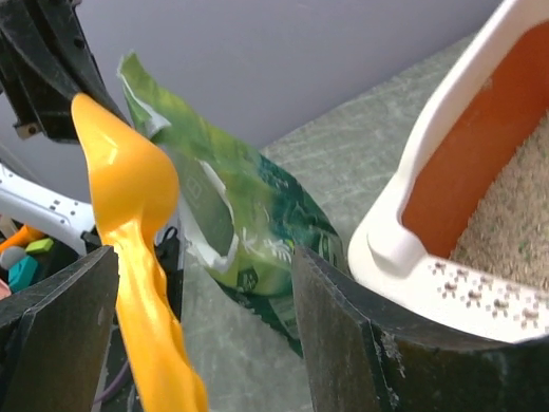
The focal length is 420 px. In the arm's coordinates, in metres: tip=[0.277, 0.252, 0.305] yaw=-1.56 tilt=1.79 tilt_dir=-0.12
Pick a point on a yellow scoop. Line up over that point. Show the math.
Yellow scoop: pixel (132, 174)
Spot straight below the gripper: below the picture
Gap right in the picture ≈ -0.043 m
Gap up in the picture ≈ 0.076 m
Picture right, in the arm's axes = (cos(yaw), sin(yaw)) = (cos(-1.56), sin(-1.56)) = (0.011, -1.000)
Picture up, in the arm's axes = (-sin(yaw), cos(yaw)) = (1.000, 0.011)
Move = gap right × picture right + gap up × picture up = -0.043 × (0.011, -1.000) + 0.076 × (1.000, 0.011) = (0.076, 0.044) m
Goal = tip + move = (0.277, 0.252) + (0.076, 0.044) = (0.353, 0.296) m
Length of the move = √(0.076² + 0.044²) = 0.088 m
Lined up already (within 0.02 m)? 0.088 ≥ 0.02, so no
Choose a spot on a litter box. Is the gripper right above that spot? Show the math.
Litter box: pixel (489, 105)
Spot straight below the gripper: below the picture
Gap right in the picture ≈ 0.206 m
Gap up in the picture ≈ 0.291 m
Picture right, in the arm's axes = (cos(yaw), sin(yaw)) = (cos(-1.56), sin(-1.56)) = (0.011, -1.000)
Picture up, in the arm's axes = (-sin(yaw), cos(yaw)) = (1.000, 0.011)
Move = gap right × picture right + gap up × picture up = 0.206 × (0.011, -1.000) + 0.291 × (1.000, 0.011) = (0.293, -0.203) m
Goal = tip + move = (0.277, 0.252) + (0.293, -0.203) = (0.570, 0.049) m
Length of the move = √(0.293² + (-0.203)²) = 0.356 m
Lined up (within 0.02 m)? 0.356 ≥ 0.02, so no
